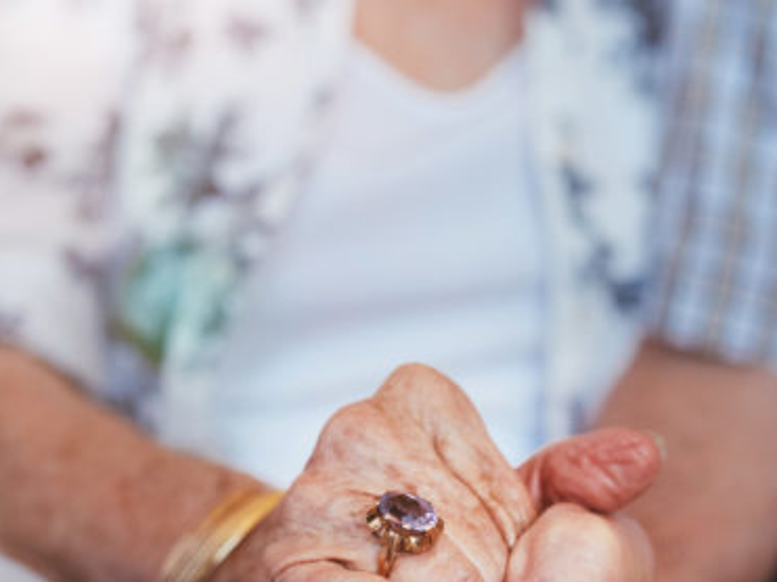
What's the camera depth reading for the white t-shirt? Reply in plain English.
Answer:
From the lens, the white t-shirt is about 68.4 cm away.
The gold bangle bracelet closer than 30 cm to the lens? Reply YES or NO.
Answer:
NO
Please tell me the depth of the surface at (711, 465) as seen from the camera. Reply in plain English.
Answer:
The estimated depth of the surface at (711, 465) from the camera is 73.3 cm.
With the ring setting at (403, 526) as zero, what's the depth of the surface at (761, 543)? Reply in plain English.
Answer:
Along the depth axis, the surface at (761, 543) lies beyond the ring setting at (403, 526) by 21.1 cm.
Depth estimate for the surface at (21, 55), please. Reply in plain English.
Answer:
Relative to the camera, the surface at (21, 55) sits at a depth of 74.1 cm.
distance from camera to the surface at (59, 423)? Reply in plain English.
Answer:
In camera coordinates, the surface at (59, 423) has a depth of 68.8 cm.
